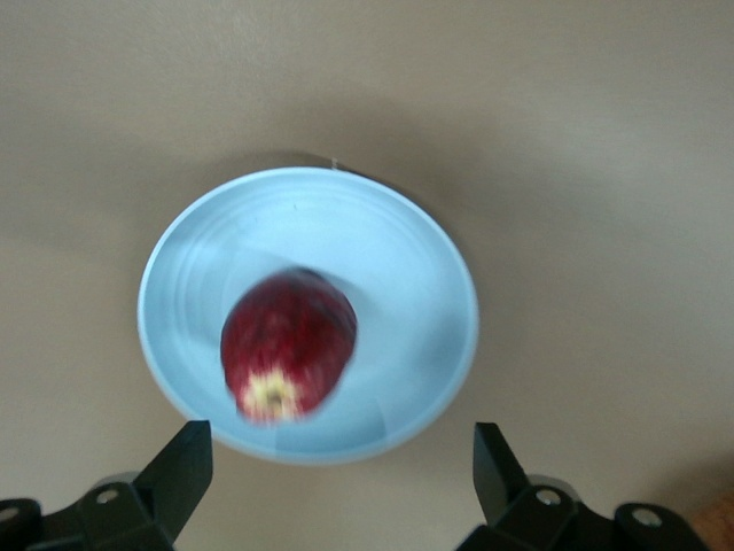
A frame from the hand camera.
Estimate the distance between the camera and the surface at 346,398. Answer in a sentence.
The surface at 346,398 sits 12.2 inches from the camera.
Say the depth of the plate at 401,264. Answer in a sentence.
Seen from the camera, the plate at 401,264 lies at a depth of 10.8 inches.
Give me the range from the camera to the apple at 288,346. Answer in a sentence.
Along the camera's viewing axis, the apple at 288,346 is 8.5 inches out.
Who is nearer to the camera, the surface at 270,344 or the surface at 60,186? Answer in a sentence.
In this photo, of the surface at 270,344 and the surface at 60,186, the one closer to the camera is the surface at 270,344.
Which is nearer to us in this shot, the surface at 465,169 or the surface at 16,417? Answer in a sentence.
Checking the surface at 465,169 against the surface at 16,417, the one with less depth is the surface at 465,169.
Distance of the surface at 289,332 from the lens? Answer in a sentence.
The surface at 289,332 has a depth from the camera of 8.6 inches.
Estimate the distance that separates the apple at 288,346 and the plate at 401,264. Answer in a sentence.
Between the apple at 288,346 and the plate at 401,264, the distance is 3.6 inches.
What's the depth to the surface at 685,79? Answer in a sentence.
The z-distance from the camera to the surface at 685,79 is 9.6 inches.
